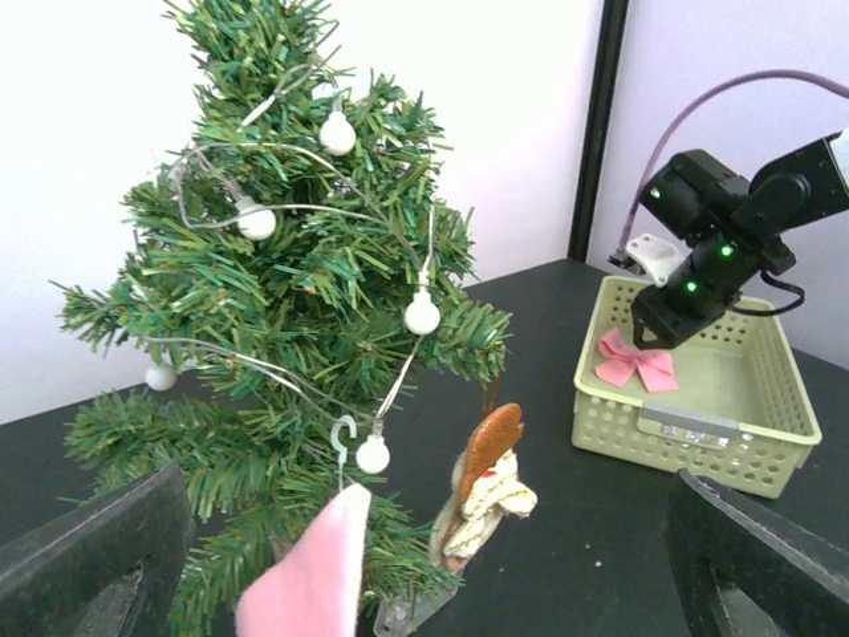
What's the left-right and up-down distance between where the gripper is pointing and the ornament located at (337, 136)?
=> 0.041 meters left / 0.047 meters up.
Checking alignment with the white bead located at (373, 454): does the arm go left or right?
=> Left.
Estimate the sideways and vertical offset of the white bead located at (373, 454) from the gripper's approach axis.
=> 0.026 meters left / 0.084 meters down.
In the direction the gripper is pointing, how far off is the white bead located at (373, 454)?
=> ~0.114 meters.
